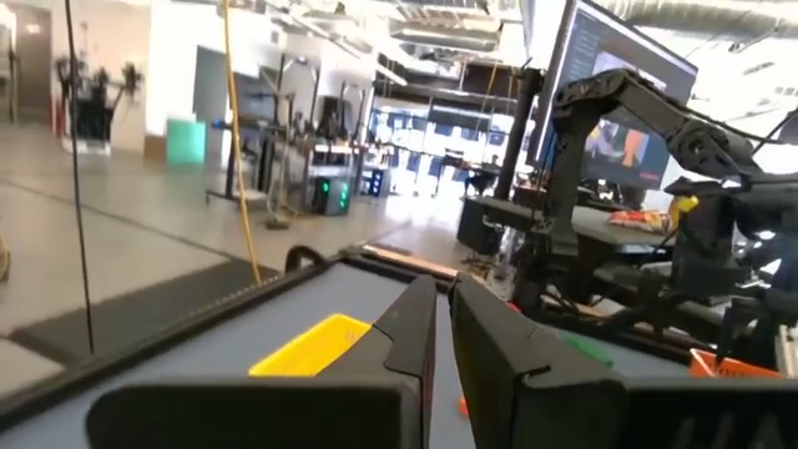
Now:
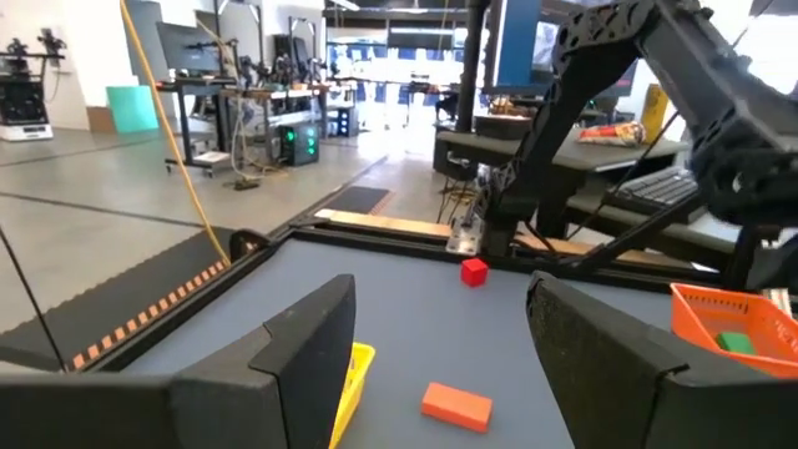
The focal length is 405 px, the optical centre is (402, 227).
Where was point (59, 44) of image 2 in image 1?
[138, 76]
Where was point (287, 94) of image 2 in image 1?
[329, 148]
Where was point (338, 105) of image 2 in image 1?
[374, 166]
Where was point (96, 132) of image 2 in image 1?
[148, 158]
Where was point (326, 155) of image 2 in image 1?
[355, 210]
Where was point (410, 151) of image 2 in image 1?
[436, 219]
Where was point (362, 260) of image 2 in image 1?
[403, 290]
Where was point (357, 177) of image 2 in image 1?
[382, 235]
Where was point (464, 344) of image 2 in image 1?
hidden
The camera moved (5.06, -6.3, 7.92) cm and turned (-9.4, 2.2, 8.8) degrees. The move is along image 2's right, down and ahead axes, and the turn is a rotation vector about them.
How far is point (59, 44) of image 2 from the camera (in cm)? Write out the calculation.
Match in image 1: (138, 76)
Lens distortion: small
Corrected for the turn = (138, 76) rotated by (9.4, -2.2, -8.8) degrees = (67, 39)
Parallax in x = 67 - 59 = 8 px, too small to triangulate
Estimated depth ≈ 474.6 cm
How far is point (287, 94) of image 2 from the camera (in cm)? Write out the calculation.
Match in image 1: (329, 148)
Lens distortion: small
Corrected for the turn = (329, 148) rotated by (9.4, -2.2, -8.8) degrees = (292, 90)
Parallax in x = 292 - 287 = 5 px, too small to triangulate
Estimated depth ≈ 489.0 cm
